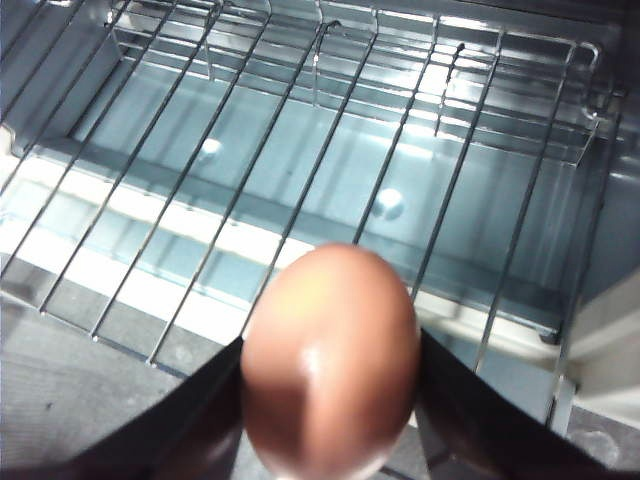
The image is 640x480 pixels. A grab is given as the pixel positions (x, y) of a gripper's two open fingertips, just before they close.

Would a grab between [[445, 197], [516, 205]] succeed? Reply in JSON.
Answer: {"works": false, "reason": "misses"}

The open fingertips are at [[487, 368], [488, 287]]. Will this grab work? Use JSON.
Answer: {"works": false, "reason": "slips"}

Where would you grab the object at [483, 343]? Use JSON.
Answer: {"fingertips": [[452, 315], [524, 337]]}

